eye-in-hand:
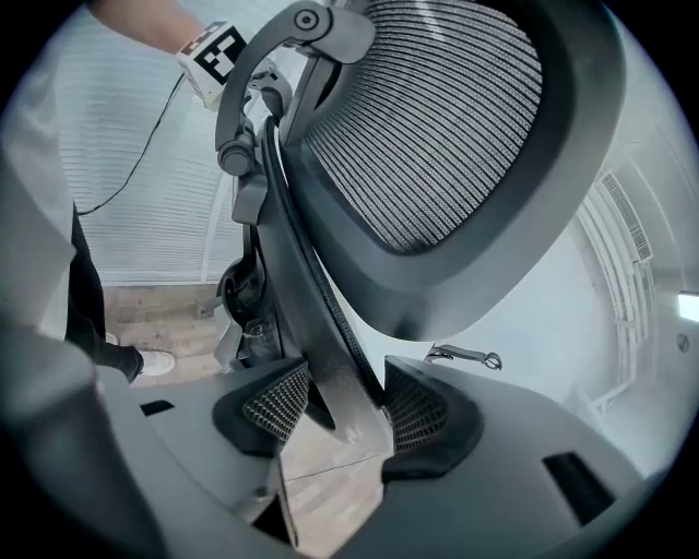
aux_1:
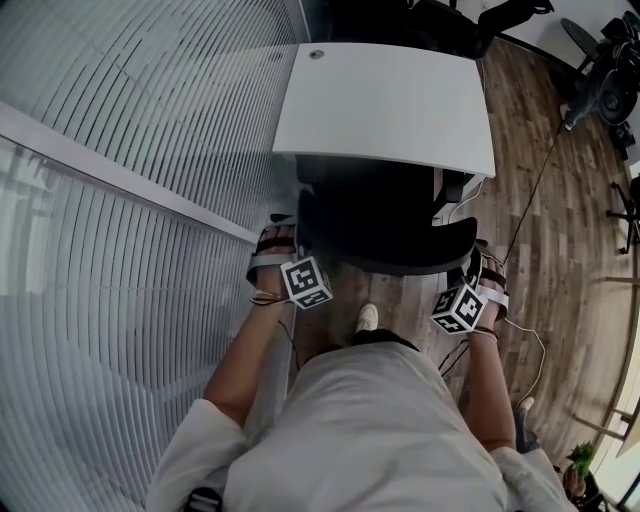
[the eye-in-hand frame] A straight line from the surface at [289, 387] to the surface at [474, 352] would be 197.0 cm long.
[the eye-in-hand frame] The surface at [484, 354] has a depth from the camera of 128.8 cm.
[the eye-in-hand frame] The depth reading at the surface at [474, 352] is 137.5 cm.
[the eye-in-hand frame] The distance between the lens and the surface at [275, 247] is 11.3 cm.
